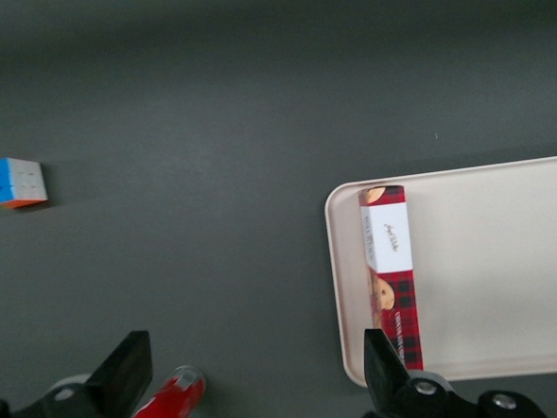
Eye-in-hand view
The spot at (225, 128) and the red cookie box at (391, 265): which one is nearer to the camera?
the red cookie box at (391, 265)
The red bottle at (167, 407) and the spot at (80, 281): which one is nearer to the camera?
the red bottle at (167, 407)
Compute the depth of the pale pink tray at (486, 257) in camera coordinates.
approximately 449 millimeters
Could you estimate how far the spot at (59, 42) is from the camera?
approximately 506 millimeters
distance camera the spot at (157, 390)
approximately 494 millimeters
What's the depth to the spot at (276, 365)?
approximately 477 millimeters
